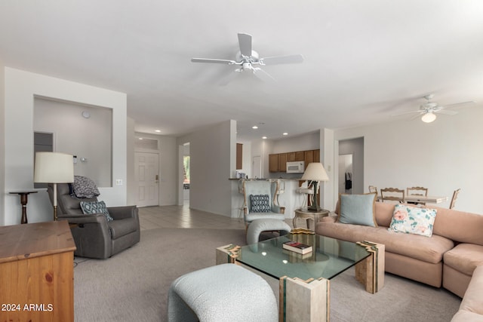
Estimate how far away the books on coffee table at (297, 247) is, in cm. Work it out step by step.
Edge pixels: (283, 243), (311, 252)
Actual size: about 29.6 cm
Size in the image = sqrt((311 - 283)^2 + (252 - 243)^2) = 29 px
Focal length: about 240 px
Depth = focal length * actual size / size in the image = 240 * 29.6 / 29 = 245.0 cm
